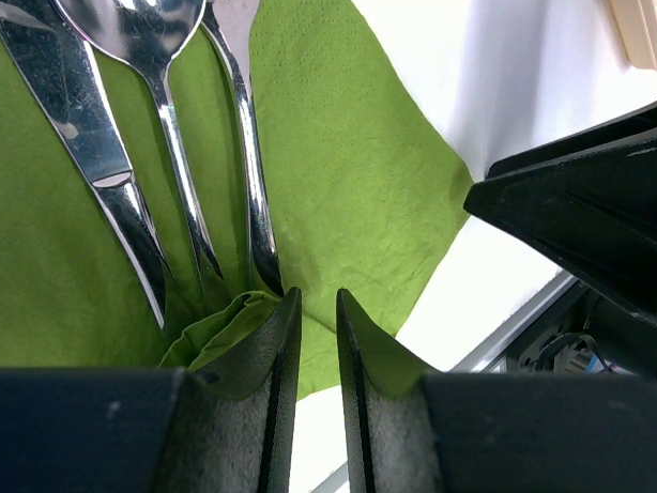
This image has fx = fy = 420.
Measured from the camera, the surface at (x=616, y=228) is 14.9 cm away.
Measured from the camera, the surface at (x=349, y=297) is 13.9 cm away.
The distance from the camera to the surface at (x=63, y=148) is 9.9 cm.
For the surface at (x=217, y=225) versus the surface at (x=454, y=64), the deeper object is the surface at (x=454, y=64).
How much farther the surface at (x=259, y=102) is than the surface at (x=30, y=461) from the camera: 9.4 cm.
